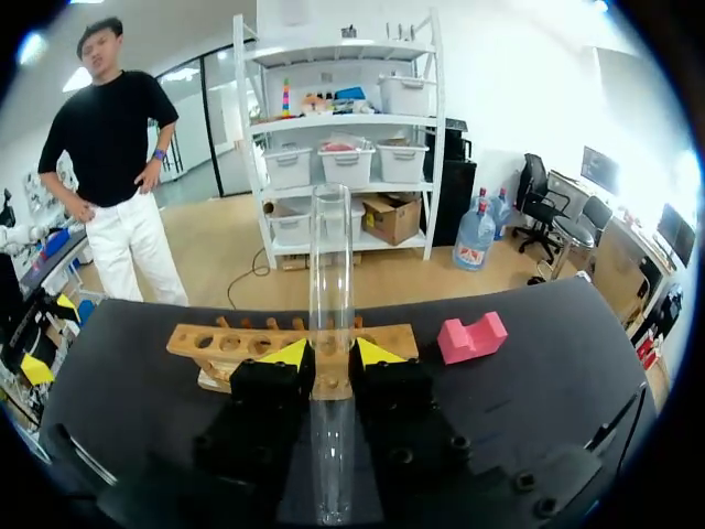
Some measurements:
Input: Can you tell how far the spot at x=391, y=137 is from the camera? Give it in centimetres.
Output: 158.7
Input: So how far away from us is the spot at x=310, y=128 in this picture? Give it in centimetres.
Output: 154.5
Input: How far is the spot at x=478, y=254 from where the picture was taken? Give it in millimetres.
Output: 1410
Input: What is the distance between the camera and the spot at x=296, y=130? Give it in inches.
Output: 61.2
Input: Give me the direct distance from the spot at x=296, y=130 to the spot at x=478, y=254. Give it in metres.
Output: 1.596
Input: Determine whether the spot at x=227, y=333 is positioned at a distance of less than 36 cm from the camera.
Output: yes
